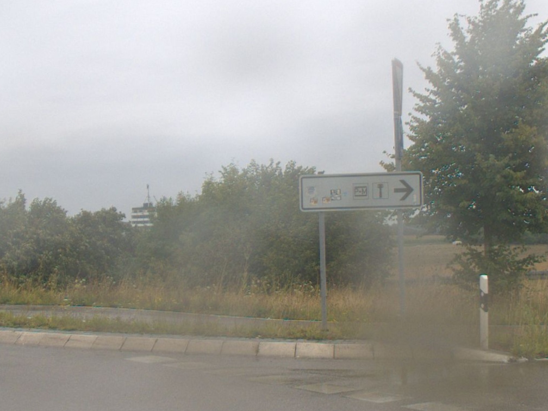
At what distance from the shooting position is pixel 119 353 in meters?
12.2

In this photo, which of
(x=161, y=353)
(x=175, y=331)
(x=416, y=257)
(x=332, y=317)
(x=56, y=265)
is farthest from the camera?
(x=416, y=257)

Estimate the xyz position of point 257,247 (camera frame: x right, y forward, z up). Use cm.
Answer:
(-42, 2287, -103)

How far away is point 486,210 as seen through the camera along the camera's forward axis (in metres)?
19.4

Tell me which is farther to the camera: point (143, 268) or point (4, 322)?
point (143, 268)

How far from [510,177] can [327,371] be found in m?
8.84

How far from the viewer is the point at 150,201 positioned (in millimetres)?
25359

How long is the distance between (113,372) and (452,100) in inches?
427

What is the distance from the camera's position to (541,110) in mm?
18179

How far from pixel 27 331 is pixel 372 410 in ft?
24.4

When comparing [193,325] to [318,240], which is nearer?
[193,325]

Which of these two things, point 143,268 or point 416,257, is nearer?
point 143,268

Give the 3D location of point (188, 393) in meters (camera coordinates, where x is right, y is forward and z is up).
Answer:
(-0.86, 8.73, -1.80)

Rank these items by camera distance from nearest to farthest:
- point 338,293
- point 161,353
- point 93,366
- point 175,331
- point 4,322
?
point 93,366, point 161,353, point 175,331, point 4,322, point 338,293

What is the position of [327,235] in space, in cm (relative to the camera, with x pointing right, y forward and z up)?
(133, 2224, -72)

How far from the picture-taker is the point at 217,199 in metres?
26.5

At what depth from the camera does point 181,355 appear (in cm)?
1157

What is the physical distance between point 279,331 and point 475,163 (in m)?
8.26

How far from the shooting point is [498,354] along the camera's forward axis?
11.8 m

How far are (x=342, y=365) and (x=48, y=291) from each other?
10363mm

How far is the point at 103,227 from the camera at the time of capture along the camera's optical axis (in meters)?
26.2

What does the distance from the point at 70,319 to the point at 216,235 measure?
10529 mm

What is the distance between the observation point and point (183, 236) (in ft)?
80.8
